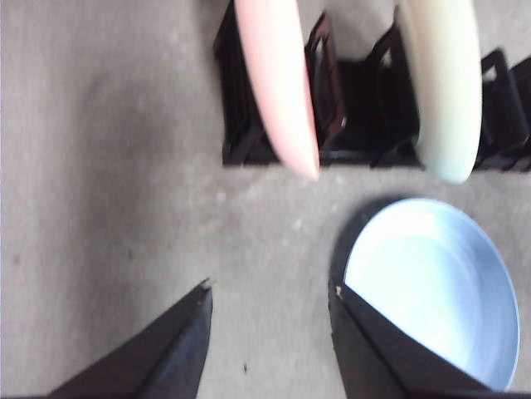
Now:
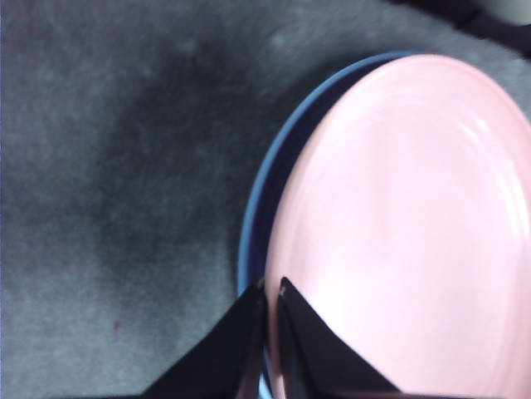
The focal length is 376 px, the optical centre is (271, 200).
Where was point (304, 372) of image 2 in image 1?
on the gripper
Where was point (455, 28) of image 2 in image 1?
[422, 170]
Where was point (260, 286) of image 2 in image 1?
on the gripper
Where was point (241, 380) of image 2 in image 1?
on the gripper
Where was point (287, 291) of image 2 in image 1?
on the gripper
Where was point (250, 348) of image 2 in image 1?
on the gripper
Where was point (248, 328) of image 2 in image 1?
on the gripper
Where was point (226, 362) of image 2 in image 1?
on the gripper
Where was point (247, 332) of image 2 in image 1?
on the gripper
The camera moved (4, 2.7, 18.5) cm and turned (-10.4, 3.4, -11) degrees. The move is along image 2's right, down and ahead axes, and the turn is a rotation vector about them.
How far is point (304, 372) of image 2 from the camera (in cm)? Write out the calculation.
Same point in image 1: it moves with the camera, so can't triangulate
Depth ≈ 7.5 cm
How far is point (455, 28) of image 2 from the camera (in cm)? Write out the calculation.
Same point in image 1: (422, 170)
Lens distortion: small
Corrected for the turn = (422, 170) rotated by (10.4, -3.4, 11) degrees = (409, 129)
Shift in y = 129 − 28 = 101 px
Pixels from centre = 129 − 200 = -71 px
Depth = (focal length × move down − pixels from centre × move ahead) / shift = (376 × 2.7 − (-71) × 18.5) / 101 = (1015.2 − (-1313.5)) / 101 = 2328.7 / 101 = 23.1 cm
